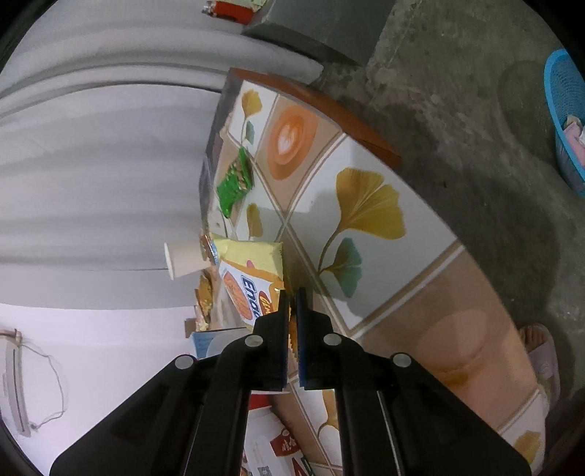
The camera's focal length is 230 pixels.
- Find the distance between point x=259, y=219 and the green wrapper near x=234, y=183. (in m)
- It's about 0.053m.
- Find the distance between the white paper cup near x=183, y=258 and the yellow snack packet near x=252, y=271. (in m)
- It's about 0.285m.
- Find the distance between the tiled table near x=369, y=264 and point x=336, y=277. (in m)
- It's about 0.023m.
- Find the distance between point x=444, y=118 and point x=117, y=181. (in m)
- It's about 1.263m.
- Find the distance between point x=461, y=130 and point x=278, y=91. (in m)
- It's about 0.489m.
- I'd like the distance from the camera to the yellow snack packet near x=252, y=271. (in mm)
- Roughly 144mm.
